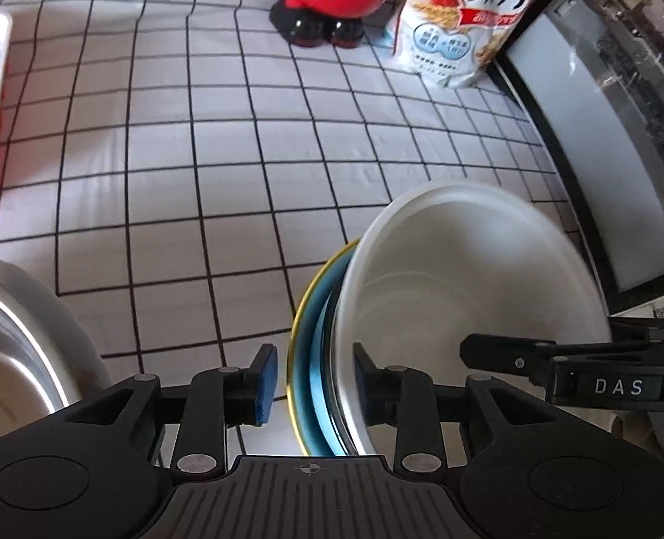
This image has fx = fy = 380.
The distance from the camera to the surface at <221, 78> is 0.27 meters.
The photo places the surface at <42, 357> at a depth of 0.12 meters.
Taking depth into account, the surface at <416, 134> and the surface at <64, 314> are 0.31 meters apart.
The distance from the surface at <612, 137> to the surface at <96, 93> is 0.48 meters.
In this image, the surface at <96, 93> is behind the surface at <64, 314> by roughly 0.09 meters.
